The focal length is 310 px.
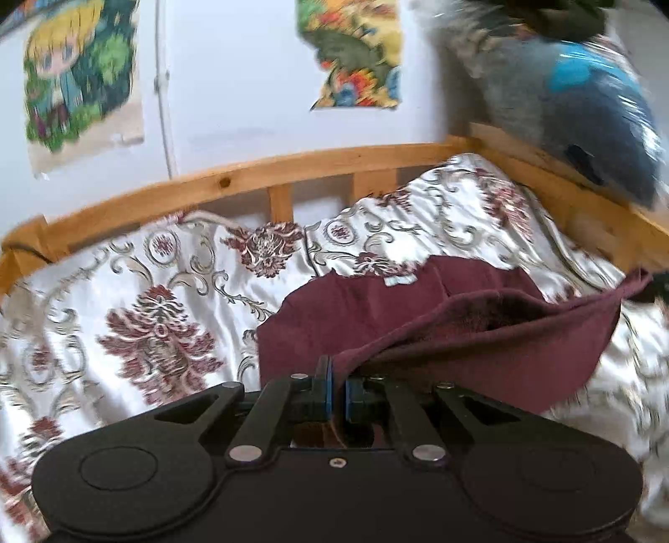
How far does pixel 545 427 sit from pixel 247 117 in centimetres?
67.2

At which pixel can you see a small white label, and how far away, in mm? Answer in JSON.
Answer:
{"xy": [399, 281], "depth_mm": 506}

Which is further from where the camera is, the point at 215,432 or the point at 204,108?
the point at 204,108

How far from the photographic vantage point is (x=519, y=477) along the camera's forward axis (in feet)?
0.154

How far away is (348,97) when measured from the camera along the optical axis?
628 mm

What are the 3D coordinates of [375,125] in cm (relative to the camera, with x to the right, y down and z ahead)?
(9.0, -39.8, 69.5)

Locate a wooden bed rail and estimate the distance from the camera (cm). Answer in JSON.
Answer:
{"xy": [259, 176], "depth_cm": 56.8}

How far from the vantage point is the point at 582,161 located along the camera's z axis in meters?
0.441

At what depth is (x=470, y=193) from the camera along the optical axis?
2.018 feet

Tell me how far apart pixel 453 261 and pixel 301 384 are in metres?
0.489

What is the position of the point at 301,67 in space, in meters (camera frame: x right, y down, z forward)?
(-0.079, -0.470, 0.543)

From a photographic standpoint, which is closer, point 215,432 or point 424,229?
point 215,432

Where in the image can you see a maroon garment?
(460, 334)

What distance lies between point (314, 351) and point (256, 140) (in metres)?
0.456

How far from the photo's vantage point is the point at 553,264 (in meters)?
0.540

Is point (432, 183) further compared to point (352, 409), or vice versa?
point (432, 183)

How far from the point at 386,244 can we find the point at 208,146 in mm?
414

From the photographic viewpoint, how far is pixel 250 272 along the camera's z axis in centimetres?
54.8

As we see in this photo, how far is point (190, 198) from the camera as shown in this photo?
52.3 cm

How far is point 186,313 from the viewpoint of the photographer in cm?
41.9
